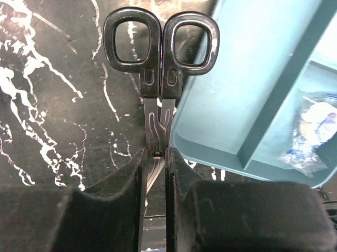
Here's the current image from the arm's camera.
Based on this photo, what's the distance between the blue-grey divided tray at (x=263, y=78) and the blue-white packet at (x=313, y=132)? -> 2.6 inches
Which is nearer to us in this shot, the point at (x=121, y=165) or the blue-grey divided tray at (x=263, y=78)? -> the blue-grey divided tray at (x=263, y=78)
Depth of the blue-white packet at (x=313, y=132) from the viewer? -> 7.2 inches
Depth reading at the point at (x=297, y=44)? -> 6.5 inches
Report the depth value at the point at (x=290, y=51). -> 6.6 inches
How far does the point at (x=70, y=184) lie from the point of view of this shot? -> 9.1 inches
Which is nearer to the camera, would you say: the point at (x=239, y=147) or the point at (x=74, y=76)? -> the point at (x=74, y=76)
